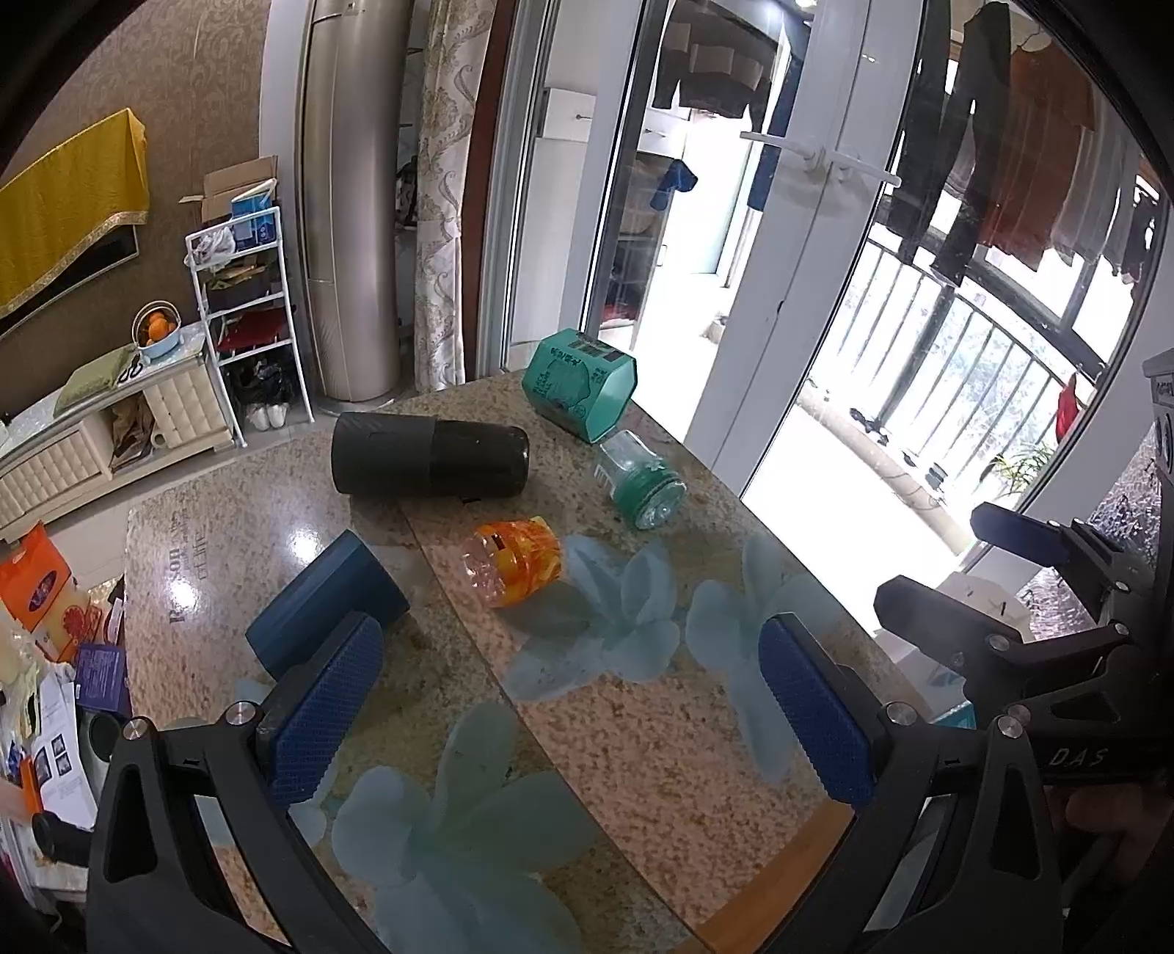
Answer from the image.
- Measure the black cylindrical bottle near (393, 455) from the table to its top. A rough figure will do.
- I'd say 79 millimeters.
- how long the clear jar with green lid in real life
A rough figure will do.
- My estimate is 96 millimeters.
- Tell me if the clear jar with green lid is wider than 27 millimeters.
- yes
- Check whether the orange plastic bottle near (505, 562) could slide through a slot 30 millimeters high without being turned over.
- no
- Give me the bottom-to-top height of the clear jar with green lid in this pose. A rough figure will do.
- I'd say 64 millimeters.
